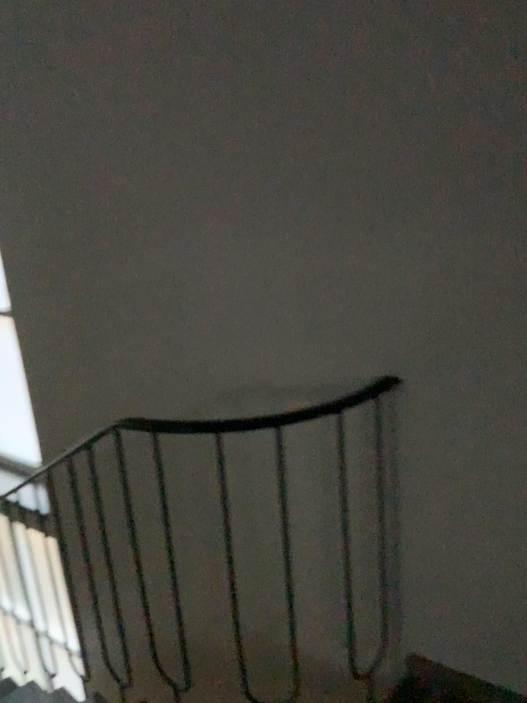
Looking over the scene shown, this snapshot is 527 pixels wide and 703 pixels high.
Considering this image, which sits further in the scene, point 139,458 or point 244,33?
point 139,458

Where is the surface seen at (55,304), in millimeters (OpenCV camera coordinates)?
(-806, -151, 2291)

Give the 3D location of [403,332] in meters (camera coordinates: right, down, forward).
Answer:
(0.35, -0.03, 1.47)

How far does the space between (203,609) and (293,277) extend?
4.47 ft

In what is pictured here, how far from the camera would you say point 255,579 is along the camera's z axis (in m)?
2.02

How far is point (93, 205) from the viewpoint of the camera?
2.01 meters

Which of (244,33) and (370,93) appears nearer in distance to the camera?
(370,93)

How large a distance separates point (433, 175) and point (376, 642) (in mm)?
1367

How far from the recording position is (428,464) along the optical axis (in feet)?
5.01

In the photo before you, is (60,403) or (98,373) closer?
(98,373)

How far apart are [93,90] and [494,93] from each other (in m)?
1.23

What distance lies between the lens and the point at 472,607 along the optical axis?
5.13 feet

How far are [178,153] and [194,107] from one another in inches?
5.7

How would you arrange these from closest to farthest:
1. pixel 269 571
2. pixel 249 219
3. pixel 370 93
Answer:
pixel 370 93, pixel 249 219, pixel 269 571

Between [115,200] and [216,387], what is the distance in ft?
2.29

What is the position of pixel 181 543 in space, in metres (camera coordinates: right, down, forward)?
(-0.29, 0.73, 2.14)

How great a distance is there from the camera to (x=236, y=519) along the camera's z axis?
1991 mm

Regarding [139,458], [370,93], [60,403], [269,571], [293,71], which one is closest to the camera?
[370,93]

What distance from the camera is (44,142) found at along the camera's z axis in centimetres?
207

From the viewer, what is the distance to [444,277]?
1.37 m

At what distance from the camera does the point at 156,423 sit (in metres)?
2.08

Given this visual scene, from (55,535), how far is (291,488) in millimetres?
874

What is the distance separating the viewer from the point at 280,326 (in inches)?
66.4
